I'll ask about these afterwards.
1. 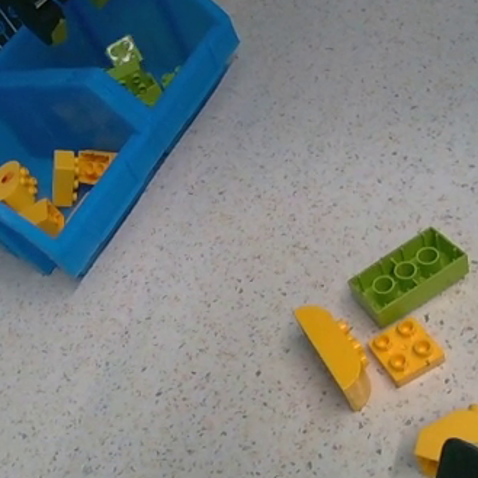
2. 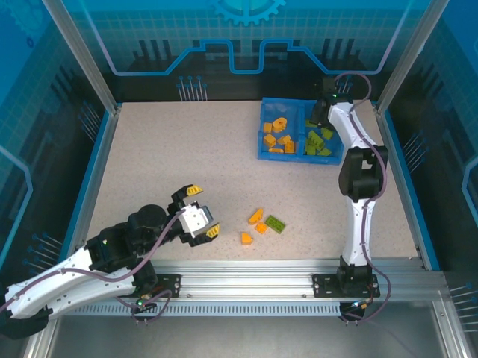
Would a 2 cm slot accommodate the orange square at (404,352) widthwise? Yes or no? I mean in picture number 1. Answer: no
